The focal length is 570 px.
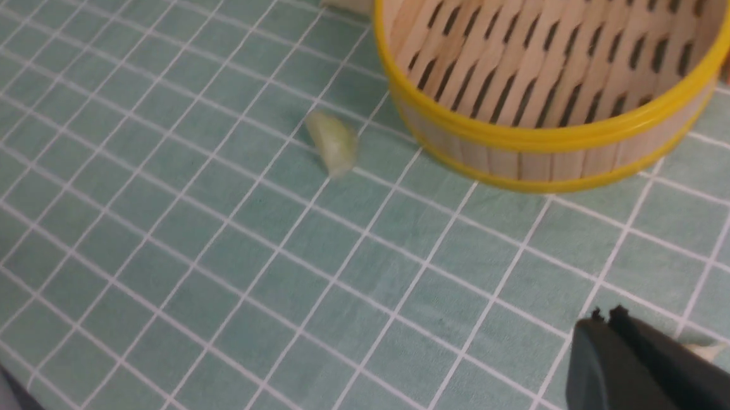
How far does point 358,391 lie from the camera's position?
0.346 metres

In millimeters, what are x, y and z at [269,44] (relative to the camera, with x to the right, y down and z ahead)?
(-81, -137, 497)

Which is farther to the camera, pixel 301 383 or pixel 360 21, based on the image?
pixel 360 21

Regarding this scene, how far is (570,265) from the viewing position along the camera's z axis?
34.6cm

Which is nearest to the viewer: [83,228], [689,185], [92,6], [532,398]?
[532,398]

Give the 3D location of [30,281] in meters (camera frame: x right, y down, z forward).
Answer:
(-0.255, 0.059, 0.447)

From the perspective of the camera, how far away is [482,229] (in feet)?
1.218

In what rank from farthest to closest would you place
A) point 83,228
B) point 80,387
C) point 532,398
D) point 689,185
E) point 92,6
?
point 92,6 > point 83,228 > point 80,387 > point 689,185 > point 532,398

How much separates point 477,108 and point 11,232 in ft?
1.250

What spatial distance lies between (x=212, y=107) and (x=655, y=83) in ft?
1.086

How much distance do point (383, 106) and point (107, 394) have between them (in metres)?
0.280

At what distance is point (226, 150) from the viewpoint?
45.8 cm

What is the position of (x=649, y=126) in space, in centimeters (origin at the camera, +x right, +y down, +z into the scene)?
(15.7, -4.3, 31.5)

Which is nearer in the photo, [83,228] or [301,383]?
[301,383]

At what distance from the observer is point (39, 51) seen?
1.872 ft

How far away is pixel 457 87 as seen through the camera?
1.292ft

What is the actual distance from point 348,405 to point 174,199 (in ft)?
0.698

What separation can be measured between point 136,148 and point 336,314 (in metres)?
0.235

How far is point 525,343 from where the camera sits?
332 mm

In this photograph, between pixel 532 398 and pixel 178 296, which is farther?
pixel 178 296

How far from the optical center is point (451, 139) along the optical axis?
35.7 cm

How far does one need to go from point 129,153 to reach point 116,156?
1.1 cm

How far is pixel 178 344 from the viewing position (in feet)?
1.287
